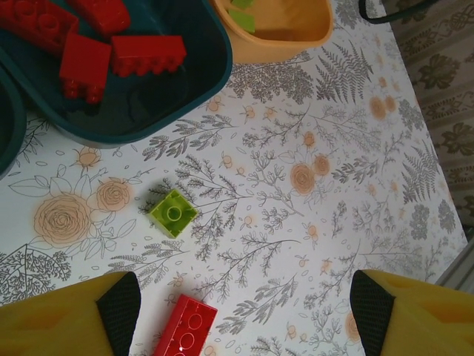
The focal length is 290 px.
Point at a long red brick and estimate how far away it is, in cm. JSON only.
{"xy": [185, 330], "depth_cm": 24.1}
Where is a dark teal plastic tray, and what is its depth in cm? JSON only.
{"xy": [178, 111], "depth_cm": 22.1}
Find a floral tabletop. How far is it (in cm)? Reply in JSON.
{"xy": [333, 222], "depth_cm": 37.9}
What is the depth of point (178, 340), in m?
0.24
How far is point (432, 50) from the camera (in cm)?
55.4
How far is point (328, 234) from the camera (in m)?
0.37
